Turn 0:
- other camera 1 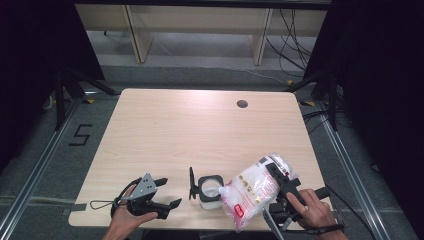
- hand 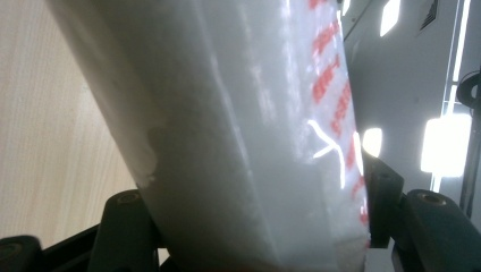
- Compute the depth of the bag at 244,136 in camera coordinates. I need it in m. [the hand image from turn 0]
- 0.05 m
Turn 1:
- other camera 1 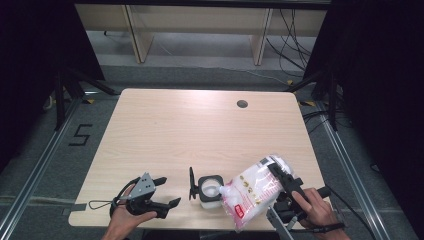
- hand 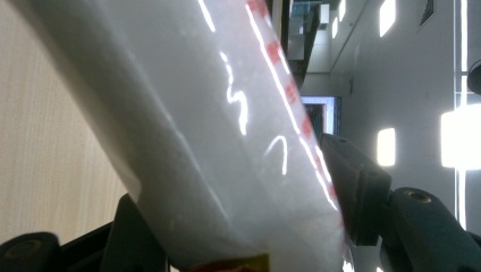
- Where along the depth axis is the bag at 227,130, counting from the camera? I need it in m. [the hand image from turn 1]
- 0.05 m
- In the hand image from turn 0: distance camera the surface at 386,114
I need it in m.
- 2.78 m
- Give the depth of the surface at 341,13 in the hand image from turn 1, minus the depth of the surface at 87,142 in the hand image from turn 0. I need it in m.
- 3.29 m
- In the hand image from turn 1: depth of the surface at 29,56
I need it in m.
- 0.16 m
